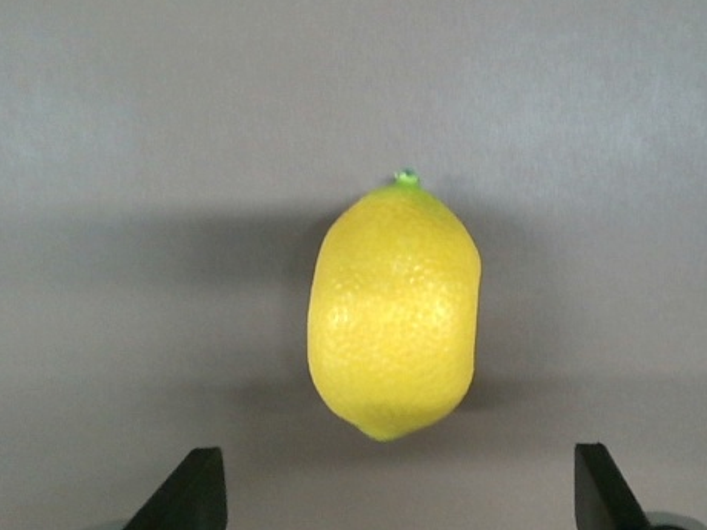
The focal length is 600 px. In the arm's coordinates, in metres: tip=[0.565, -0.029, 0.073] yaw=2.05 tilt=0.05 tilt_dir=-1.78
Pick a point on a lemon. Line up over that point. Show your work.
Lemon: at (397, 274)
Spot straight below the gripper: (409, 414)
Offset right in the picture ≈ -0.003 m
Offset up in the picture ≈ 0.046 m
Picture right, in the arm's axes = (cos(yaw), sin(yaw)) = (cos(2.05), sin(2.05)) = (-0.461, 0.887)
Picture up, in the arm's axes = (-sin(yaw), cos(yaw)) = (-0.887, -0.461)
Move = offset right × picture right + offset up × picture up = -0.003 × (-0.461, 0.887) + 0.046 × (-0.887, -0.461) = (-0.039, -0.024) m
Goal = tip + move = (0.565, -0.029) + (-0.039, -0.024) = (0.526, -0.053) m
Length of the move = √((-0.039)² + (-0.024)²) = 0.046 m
Lined up before the move (within 0.02 m)? 0.046 ≥ 0.02, so no
